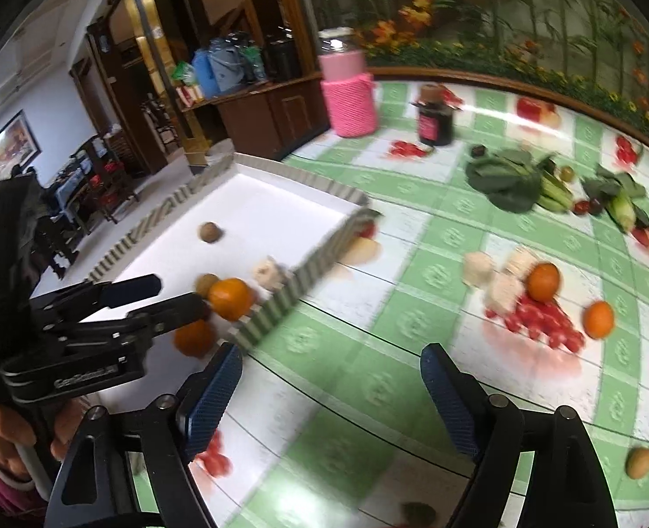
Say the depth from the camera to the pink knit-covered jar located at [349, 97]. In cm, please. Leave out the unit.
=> 35.3
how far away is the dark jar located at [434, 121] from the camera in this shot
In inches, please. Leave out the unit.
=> 12.6
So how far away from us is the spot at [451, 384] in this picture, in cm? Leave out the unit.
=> 7.7
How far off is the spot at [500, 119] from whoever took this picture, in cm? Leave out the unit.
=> 35.4
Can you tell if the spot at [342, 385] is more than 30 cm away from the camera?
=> no
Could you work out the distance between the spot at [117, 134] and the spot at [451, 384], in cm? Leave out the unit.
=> 414.6
